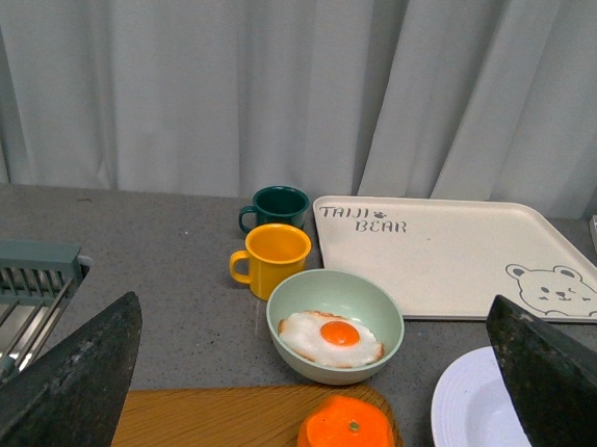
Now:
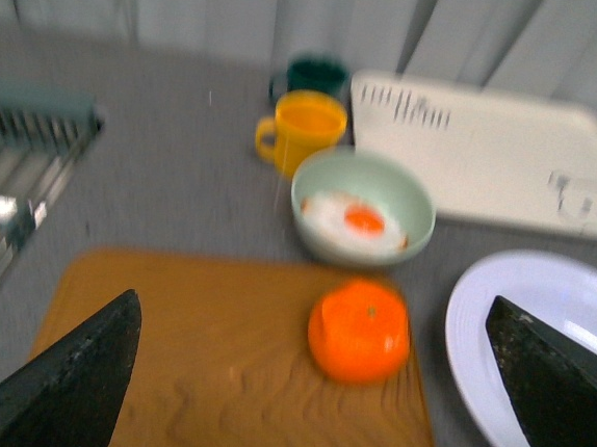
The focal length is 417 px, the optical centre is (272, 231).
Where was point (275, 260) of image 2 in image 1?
[259, 385]
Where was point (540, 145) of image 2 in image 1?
[490, 241]
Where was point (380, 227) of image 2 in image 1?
[355, 339]
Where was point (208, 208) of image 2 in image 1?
[191, 340]
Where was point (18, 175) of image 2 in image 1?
[4, 329]
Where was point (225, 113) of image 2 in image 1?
[201, 248]
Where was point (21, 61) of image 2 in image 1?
[11, 221]
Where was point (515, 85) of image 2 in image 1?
[456, 192]
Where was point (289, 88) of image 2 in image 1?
[257, 223]
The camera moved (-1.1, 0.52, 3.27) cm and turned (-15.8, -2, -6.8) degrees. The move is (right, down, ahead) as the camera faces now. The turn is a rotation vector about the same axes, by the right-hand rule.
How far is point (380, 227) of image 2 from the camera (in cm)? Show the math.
Match in image 1: (355, 339)
Lens distortion: small
With the camera's turn undone = (355, 339) rotated by (15.8, 2, 6.8) degrees = (361, 232)
Parallax in x = 361 - 380 = -19 px
Pixels from centre = 361 - 272 = 89 px
Depth = (focal length * move right - pixels from centre * move ahead) / parallax = (417 * (-1.1) - 89 * 3.27) / (-19) = (-458.7 - 291.03) / (-19) = -749.73 / (-19) = 39.5 cm
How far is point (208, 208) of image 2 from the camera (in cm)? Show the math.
Match in image 1: (191, 340)
Lens distortion: small
With the camera's turn undone = (191, 340) rotated by (15.8, 2, 6.8) degrees = (203, 214)
Parallax in y = 214 - 208 = 6 px, too small to triangulate
Estimated depth ≈ 42.2 cm
